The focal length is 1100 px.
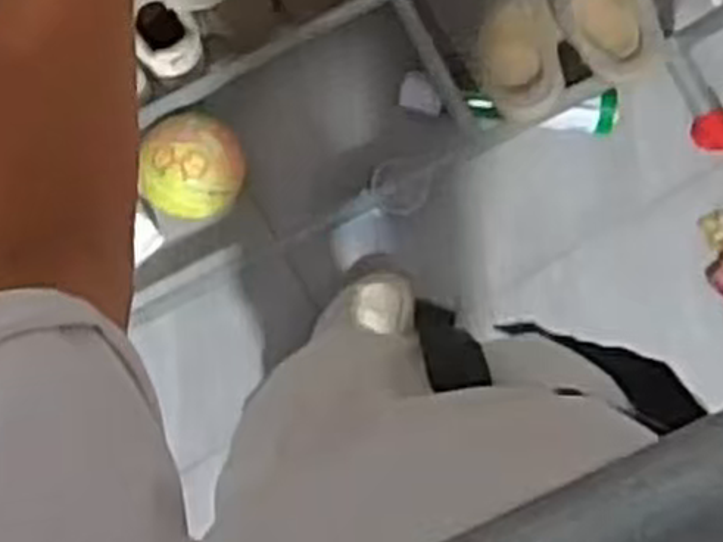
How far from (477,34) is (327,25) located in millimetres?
202

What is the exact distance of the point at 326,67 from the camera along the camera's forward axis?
5.063 feet

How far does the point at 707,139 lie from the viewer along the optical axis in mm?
1637

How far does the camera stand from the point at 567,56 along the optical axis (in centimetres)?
152.4

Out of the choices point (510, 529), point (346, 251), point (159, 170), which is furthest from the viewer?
point (346, 251)

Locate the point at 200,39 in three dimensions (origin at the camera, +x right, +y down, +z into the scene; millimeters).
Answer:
(-226, -329, 1535)

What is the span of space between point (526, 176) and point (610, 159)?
117 mm

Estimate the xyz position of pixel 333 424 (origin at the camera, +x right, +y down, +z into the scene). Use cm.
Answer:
(-1.6, 7.8, 58.5)

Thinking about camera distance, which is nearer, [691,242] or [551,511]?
[551,511]

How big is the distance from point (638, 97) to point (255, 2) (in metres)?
0.549

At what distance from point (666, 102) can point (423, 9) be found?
366 millimetres

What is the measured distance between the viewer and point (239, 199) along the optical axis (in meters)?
1.565

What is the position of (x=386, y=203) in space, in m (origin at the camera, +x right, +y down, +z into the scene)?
(0.033, -0.097, 1.592)

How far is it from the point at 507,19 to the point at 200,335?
60.4cm

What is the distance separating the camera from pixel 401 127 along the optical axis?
156.7 centimetres

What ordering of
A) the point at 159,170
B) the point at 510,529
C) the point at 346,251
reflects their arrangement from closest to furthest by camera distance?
the point at 510,529, the point at 159,170, the point at 346,251

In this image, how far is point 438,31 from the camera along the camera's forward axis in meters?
1.517

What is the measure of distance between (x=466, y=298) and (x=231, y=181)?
37.3 cm

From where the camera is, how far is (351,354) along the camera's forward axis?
0.643 m

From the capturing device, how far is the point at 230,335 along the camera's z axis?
1587 mm

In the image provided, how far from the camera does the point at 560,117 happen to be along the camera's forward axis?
1.554 m

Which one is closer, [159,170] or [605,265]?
[159,170]

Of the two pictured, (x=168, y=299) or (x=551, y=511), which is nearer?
(x=551, y=511)
